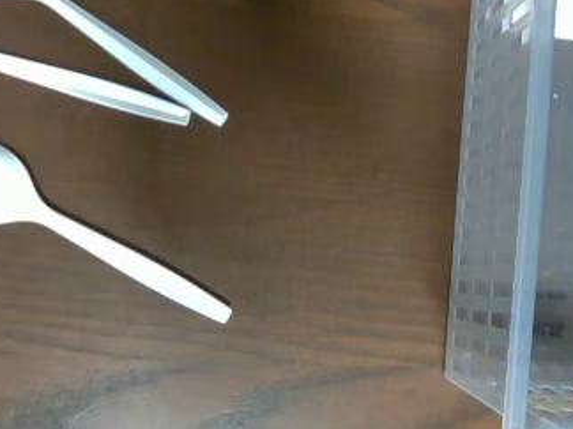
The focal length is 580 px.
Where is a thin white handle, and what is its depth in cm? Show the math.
Position in the image: (117, 255)
Opposite edges: (44, 214), (228, 316)
Size in the image = sqrt((228 - 44)^2 + (316 - 214)^2) = 210 px
Actual size: about 10.0 cm
Depth = focal length * actual size / size in the image = 580 * 10.0 / 210 = 27.6 cm
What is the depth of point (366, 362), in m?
0.30
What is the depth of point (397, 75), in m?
0.30
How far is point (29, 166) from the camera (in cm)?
27.0
